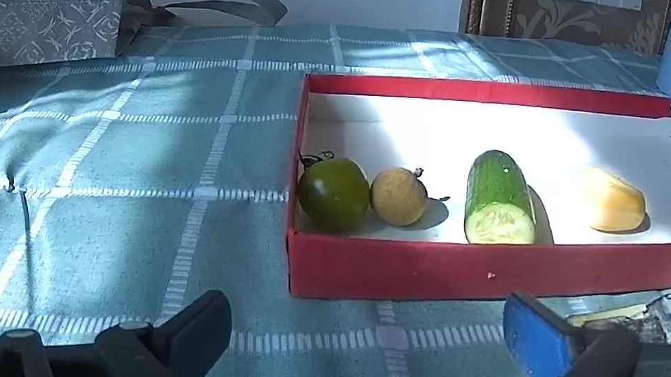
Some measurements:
Query: Estimate the small round yellow fruit at <398, 196>'s real width, not how big it looks in the image. Use cm. Answer in JSON.
Result: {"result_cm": 2.8}
Query: the cucumber at <499, 209> vs the patterned bag at <32, 0>, which is further away
Answer in JSON.
Result: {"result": "patterned bag"}
